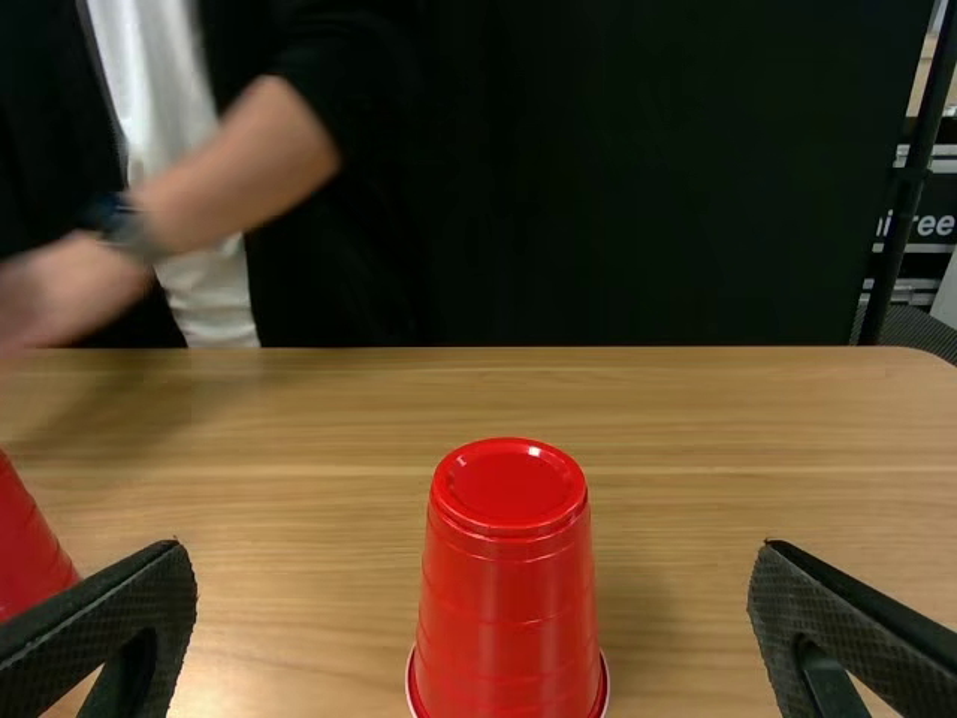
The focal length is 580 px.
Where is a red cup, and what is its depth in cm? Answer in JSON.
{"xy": [506, 639], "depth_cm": 21.7}
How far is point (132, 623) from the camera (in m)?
0.079
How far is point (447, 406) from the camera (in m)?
0.521
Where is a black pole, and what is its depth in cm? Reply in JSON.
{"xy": [875, 317], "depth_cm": 99.4}
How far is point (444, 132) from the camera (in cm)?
71.9
